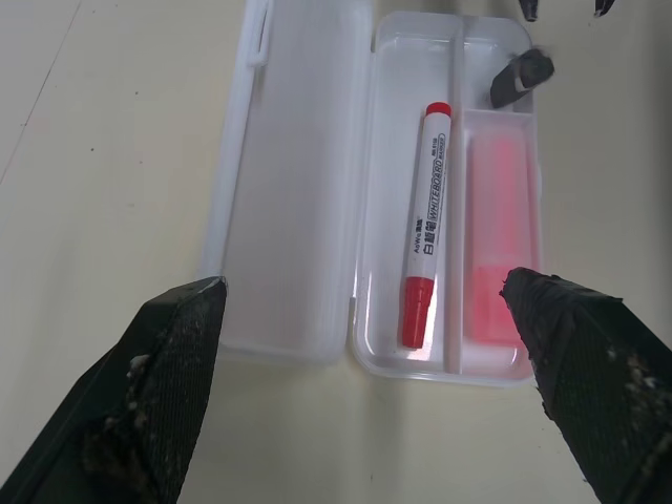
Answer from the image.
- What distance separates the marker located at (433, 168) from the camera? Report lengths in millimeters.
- Estimated at 207 millimeters.
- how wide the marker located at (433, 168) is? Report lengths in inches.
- Best guess: 0.6 inches.
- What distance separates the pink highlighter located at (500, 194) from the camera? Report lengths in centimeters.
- I'd say 20.7 centimeters.
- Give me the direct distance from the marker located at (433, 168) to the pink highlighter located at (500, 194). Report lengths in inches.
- Somewhere around 1.4 inches.
